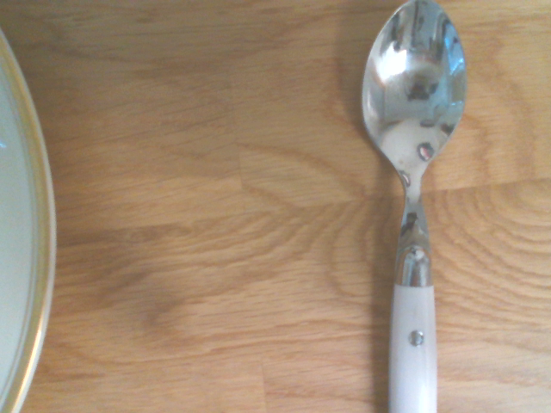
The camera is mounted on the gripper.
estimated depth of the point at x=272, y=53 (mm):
183
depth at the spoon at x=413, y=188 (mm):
178
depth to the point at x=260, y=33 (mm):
182
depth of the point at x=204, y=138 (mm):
183
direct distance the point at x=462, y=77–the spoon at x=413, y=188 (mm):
39
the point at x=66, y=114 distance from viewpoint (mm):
183
